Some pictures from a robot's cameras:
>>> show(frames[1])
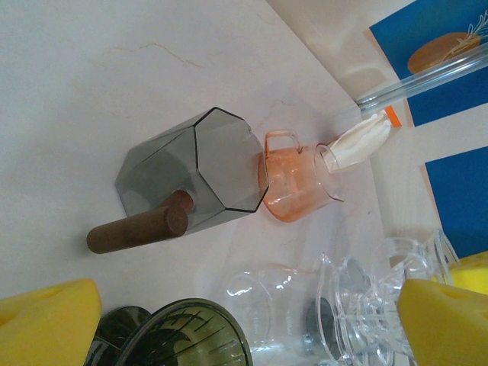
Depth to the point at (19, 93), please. about 8.3in
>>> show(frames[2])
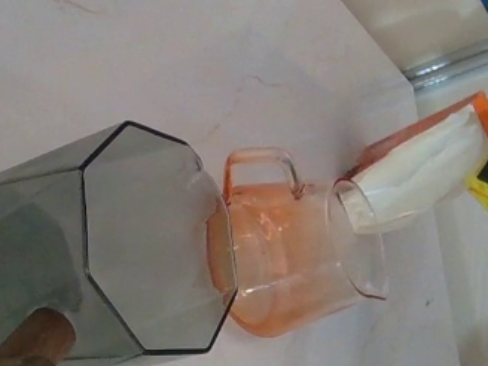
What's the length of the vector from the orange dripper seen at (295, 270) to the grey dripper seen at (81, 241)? about 8.1in
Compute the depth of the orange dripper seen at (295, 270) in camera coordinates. about 13.9in
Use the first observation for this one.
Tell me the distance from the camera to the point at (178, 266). about 10.8in
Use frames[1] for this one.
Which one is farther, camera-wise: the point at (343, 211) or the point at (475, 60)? the point at (475, 60)
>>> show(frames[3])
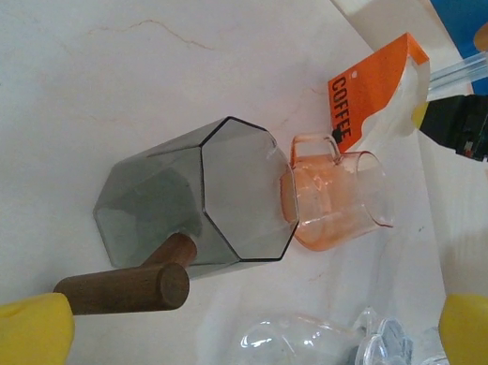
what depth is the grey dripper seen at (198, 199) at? about 6.9in
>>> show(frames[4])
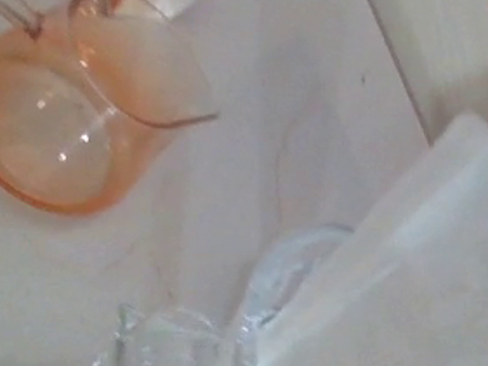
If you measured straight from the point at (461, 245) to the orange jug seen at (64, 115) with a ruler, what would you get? about 10.7in
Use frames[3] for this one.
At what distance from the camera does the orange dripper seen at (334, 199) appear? about 13.7in
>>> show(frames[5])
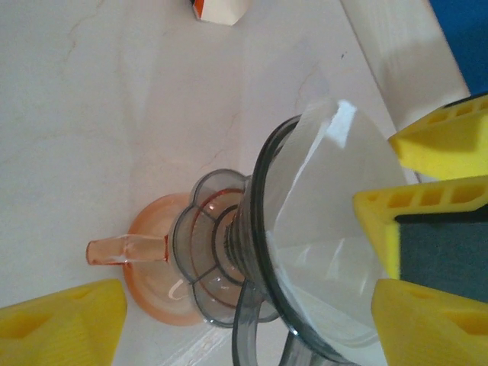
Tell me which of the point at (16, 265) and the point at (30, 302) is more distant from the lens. the point at (16, 265)
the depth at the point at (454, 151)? about 6.2in
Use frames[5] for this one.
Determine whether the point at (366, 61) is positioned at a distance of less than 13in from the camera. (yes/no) no
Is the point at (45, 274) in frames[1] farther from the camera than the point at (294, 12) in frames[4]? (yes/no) no
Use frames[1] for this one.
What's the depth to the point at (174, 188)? about 8.1in
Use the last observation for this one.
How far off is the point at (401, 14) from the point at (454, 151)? about 23.0in
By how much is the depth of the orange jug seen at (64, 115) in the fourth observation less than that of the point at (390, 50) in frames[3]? 2.4in
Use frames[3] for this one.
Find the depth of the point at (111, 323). about 8.8in
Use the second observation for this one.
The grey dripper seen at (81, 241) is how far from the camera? about 6.6in
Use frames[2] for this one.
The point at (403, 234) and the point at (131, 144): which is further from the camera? the point at (403, 234)
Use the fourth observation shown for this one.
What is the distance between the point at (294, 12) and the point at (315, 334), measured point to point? about 20.5in
